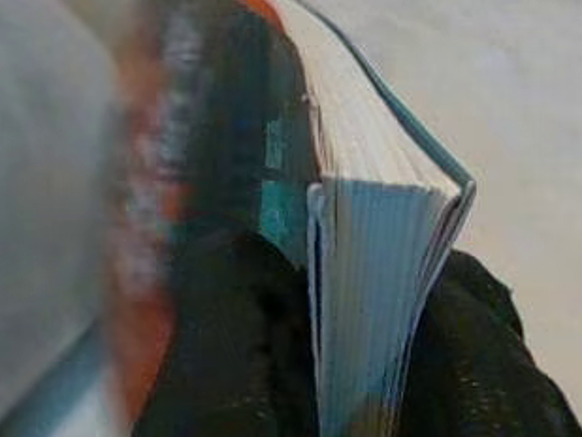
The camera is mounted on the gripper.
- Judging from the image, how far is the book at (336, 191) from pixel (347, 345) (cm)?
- 1.4 cm
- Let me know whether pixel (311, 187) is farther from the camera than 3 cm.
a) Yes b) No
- a)
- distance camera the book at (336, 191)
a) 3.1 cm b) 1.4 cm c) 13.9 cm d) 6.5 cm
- d)
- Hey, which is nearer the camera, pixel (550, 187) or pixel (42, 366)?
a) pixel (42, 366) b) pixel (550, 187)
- a)
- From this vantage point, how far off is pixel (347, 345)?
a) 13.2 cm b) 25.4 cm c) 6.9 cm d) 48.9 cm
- c)
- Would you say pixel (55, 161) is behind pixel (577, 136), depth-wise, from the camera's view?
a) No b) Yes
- a)
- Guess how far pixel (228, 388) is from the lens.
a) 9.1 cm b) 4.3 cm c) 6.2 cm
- c)
